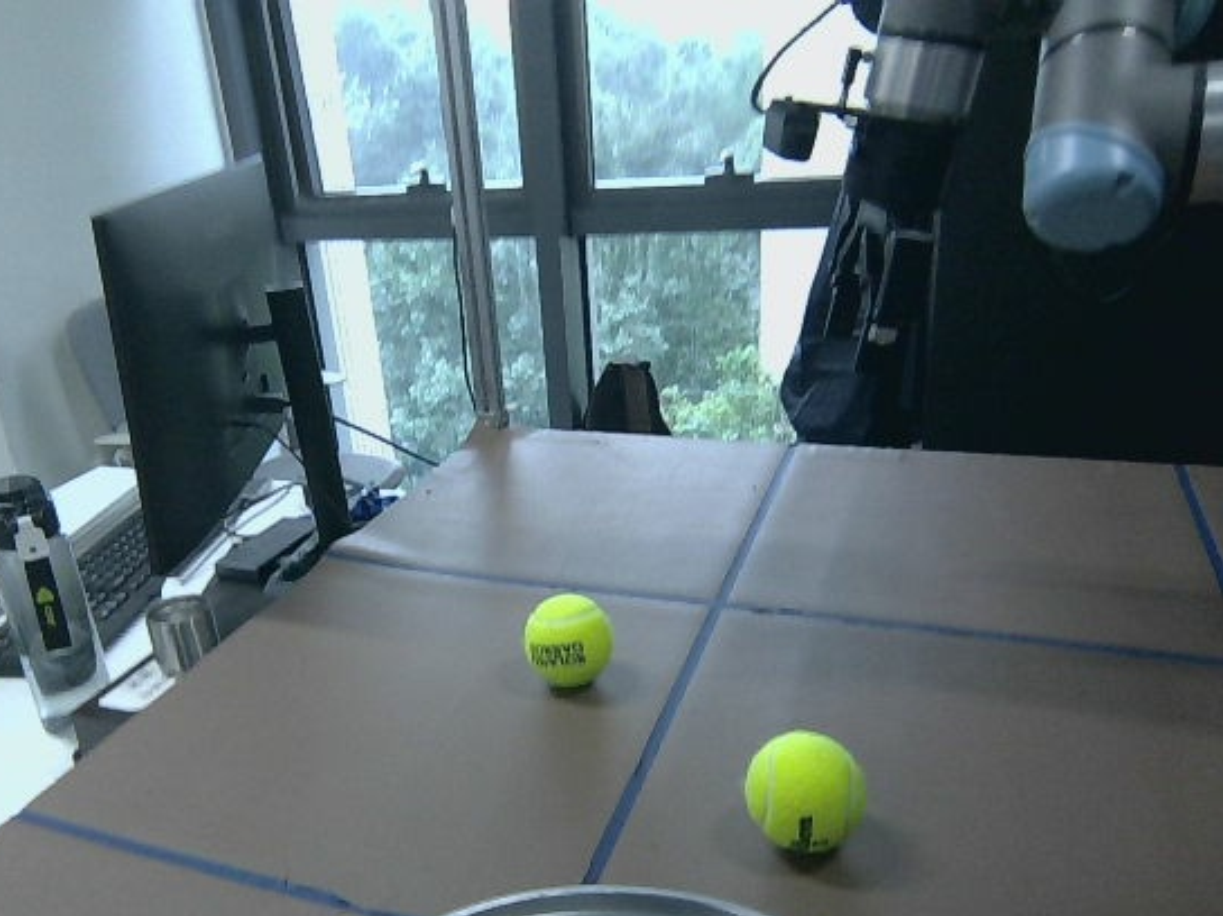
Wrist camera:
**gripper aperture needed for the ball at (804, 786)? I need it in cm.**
6.6cm

